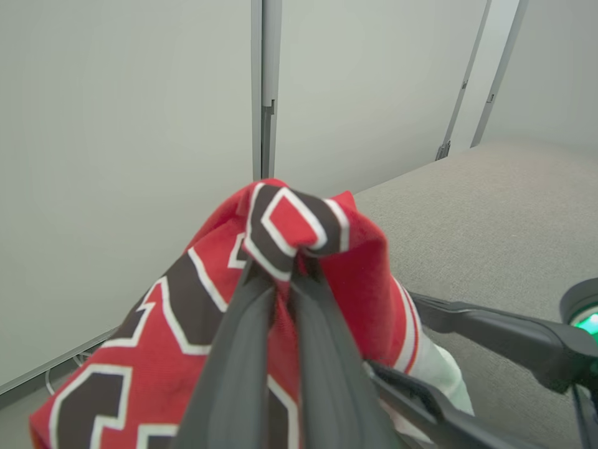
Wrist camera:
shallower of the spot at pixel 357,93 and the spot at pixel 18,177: The spot at pixel 18,177
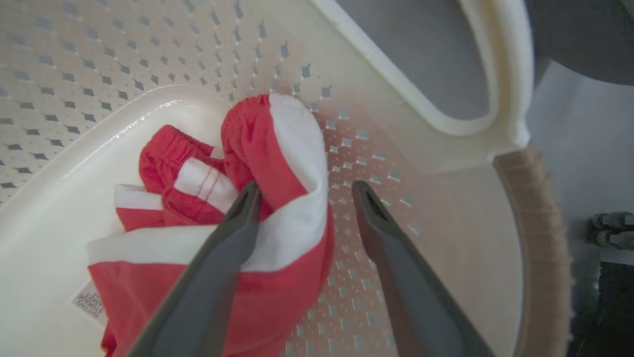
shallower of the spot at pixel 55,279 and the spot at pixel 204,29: The spot at pixel 204,29
